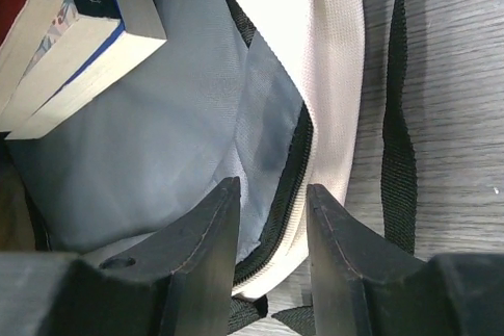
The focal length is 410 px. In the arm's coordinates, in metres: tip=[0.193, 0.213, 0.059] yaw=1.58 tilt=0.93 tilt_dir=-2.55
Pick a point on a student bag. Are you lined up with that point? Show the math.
Student bag: pixel (335, 30)
Going straight down, the gripper lands at: (272, 191)
Offset right in the picture ≈ 0.021 m
Offset up in the picture ≈ 0.058 m
Picture right, in the arm's axes = (cos(yaw), sin(yaw)) = (cos(1.58), sin(1.58)) = (-0.009, 1.000)
Picture up, in the arm's axes = (-sin(yaw), cos(yaw)) = (-1.000, -0.009)
Move = offset right × picture right + offset up × picture up = 0.021 × (-0.009, 1.000) + 0.058 × (-1.000, -0.009) = (-0.058, 0.020) m
Target = tip + move = (0.193, 0.213) + (-0.058, 0.020) = (0.135, 0.233) m
Length of the move = √((-0.058)² + 0.020²) = 0.061 m
Lined up (within 0.02 m)? 0.061 ≥ 0.02, so no
